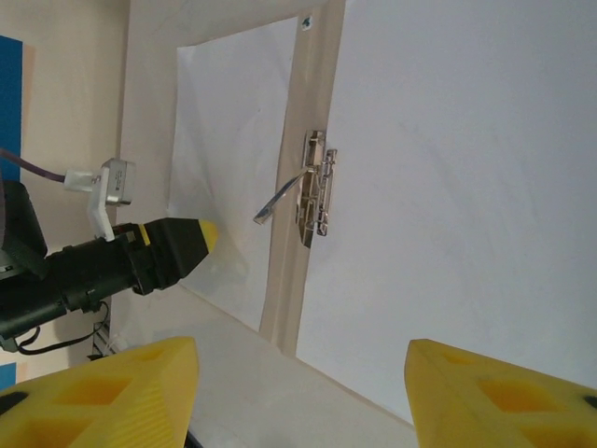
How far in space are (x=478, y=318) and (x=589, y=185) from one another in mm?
94

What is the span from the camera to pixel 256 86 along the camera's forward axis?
1.203 feet

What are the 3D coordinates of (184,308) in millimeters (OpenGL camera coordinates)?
(-146, -110, -475)

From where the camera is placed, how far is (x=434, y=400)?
76 mm

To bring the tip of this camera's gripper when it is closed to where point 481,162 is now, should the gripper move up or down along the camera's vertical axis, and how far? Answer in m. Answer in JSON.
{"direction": "up", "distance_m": 0.071}

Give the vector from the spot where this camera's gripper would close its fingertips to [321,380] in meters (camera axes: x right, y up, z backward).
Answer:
(0.020, -0.100, -0.218)

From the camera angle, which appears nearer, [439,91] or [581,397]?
[581,397]

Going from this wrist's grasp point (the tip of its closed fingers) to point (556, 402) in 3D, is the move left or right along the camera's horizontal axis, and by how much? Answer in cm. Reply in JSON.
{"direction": "right", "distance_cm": 4.3}

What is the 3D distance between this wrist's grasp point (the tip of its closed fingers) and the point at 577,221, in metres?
0.176

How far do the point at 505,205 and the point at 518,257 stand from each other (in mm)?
30

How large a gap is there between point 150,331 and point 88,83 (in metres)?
0.442

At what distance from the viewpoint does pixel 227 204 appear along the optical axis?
0.404 metres

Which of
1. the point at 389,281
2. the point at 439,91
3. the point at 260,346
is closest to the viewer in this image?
the point at 439,91

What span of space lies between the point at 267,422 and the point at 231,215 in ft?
0.702

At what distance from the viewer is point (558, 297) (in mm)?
194

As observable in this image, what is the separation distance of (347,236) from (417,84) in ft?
0.395

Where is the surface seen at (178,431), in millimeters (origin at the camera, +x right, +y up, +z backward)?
(-26, -47, -81)

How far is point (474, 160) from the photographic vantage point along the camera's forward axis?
223mm

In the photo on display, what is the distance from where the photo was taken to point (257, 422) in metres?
0.374

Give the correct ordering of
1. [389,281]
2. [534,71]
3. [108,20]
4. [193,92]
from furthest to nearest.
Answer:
1. [108,20]
2. [193,92]
3. [389,281]
4. [534,71]

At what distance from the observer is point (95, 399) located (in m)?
0.072

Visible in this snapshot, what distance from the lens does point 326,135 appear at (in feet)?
0.996

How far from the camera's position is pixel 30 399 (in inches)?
2.42

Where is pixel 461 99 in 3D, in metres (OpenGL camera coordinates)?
(0.103, 0.078, -0.228)

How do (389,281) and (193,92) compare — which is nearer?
(389,281)

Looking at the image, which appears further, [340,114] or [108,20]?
[108,20]

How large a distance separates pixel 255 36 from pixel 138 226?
0.221 meters
